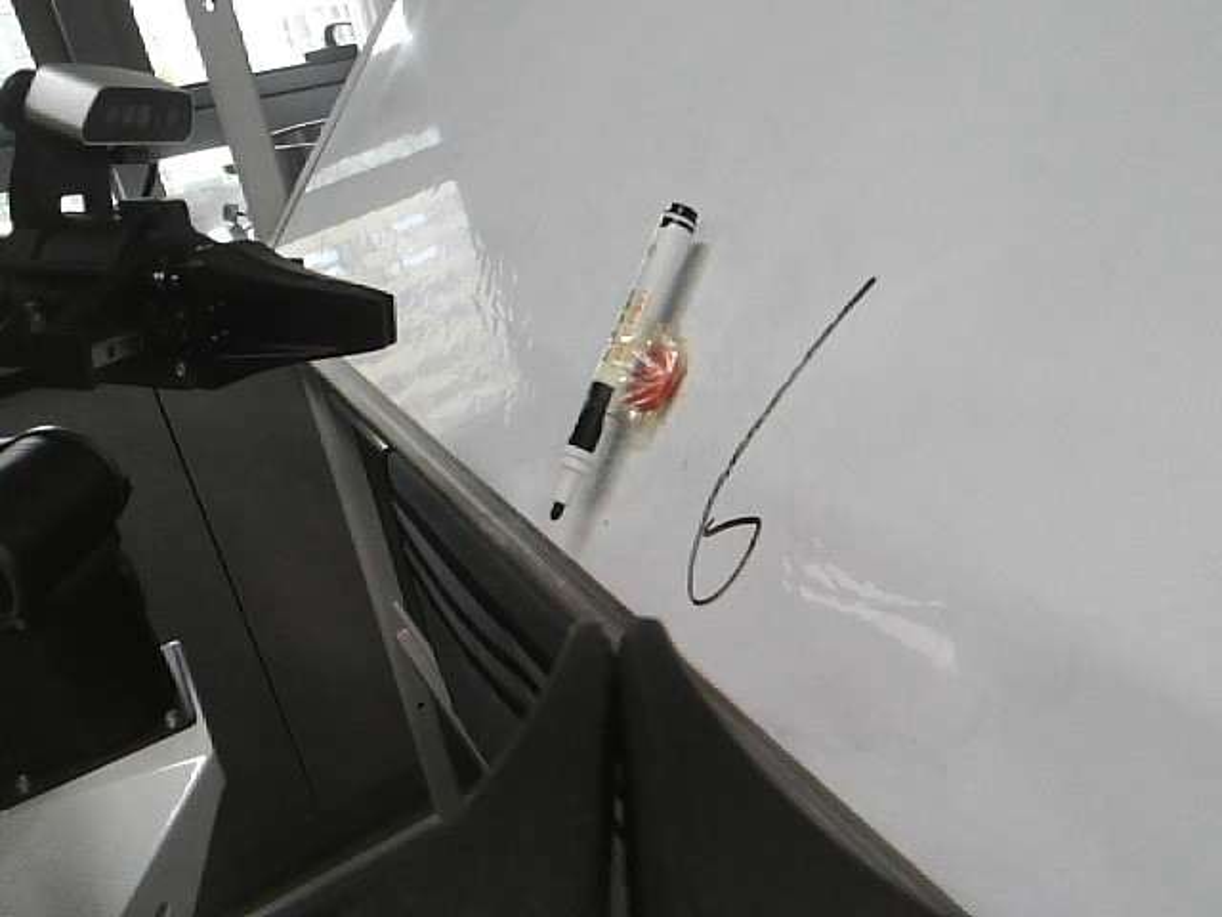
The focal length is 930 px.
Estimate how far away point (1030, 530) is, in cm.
25.0
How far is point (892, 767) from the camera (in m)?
0.259
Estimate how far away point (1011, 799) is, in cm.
23.4
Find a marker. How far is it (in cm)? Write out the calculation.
Position in the image: (673, 237)
Edge pixels: (552, 516), (686, 208)
Size in pixels = √((686 − 552)² + (516 − 208)²) = 336 px
Real size ≈ 13.5 cm
Distance from the camera = focal length × real size ÷ size in pixels = 930 × 13.5 ÷ 336 = 37.4 cm
